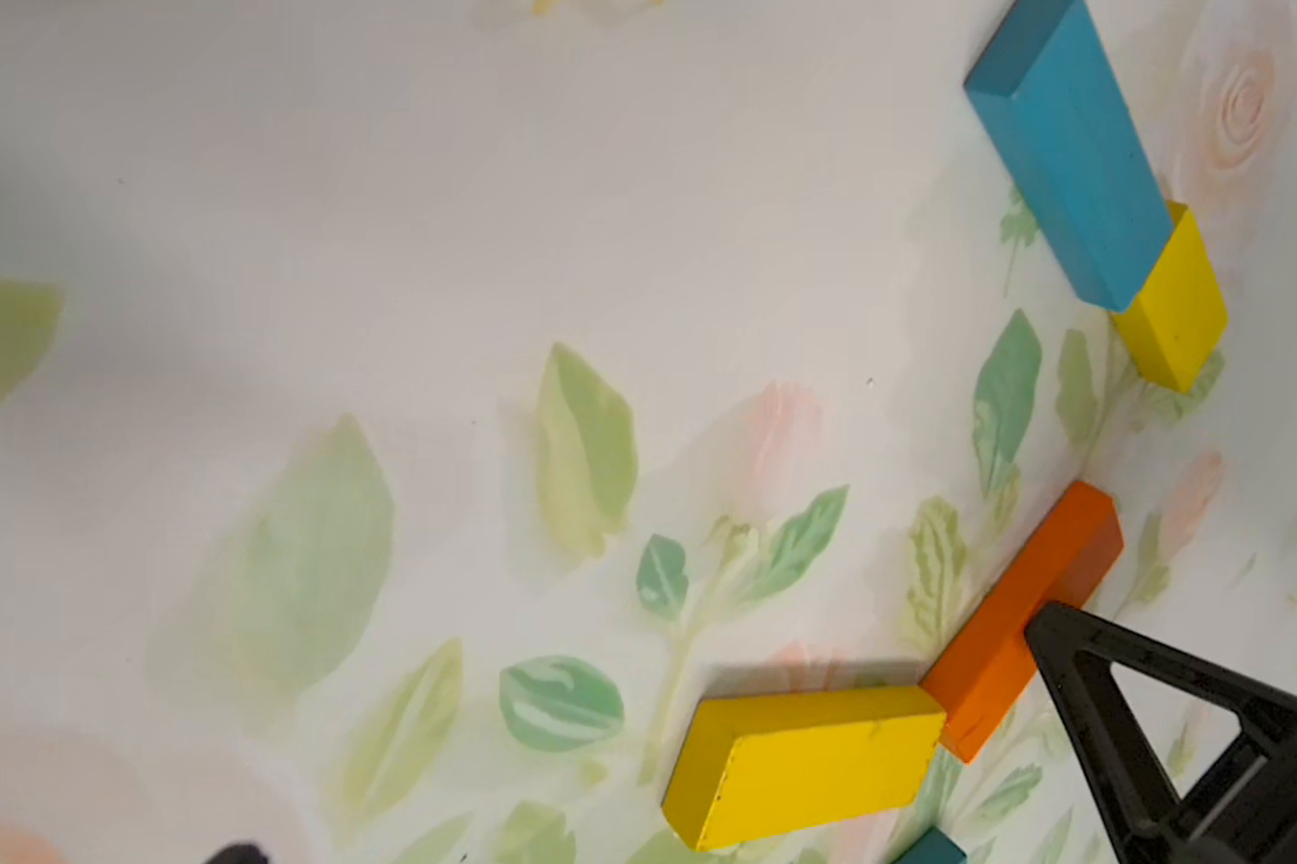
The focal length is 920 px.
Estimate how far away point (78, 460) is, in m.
0.12
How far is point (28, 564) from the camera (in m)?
0.12
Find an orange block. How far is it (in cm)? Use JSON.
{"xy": [985, 669], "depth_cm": 27.6}
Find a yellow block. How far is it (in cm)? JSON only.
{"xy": [783, 761], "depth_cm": 22.5}
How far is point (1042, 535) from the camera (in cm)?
29.2
